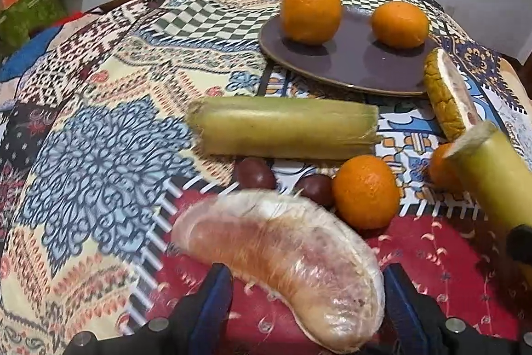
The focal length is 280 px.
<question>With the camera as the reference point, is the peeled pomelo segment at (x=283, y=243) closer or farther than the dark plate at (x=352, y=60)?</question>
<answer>Closer.</answer>
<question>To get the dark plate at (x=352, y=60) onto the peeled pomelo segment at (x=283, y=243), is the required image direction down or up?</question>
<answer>Down.</answer>
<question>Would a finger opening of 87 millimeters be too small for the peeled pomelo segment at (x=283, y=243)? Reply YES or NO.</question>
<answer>NO.</answer>
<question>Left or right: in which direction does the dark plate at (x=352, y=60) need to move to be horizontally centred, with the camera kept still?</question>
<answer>Left.</answer>
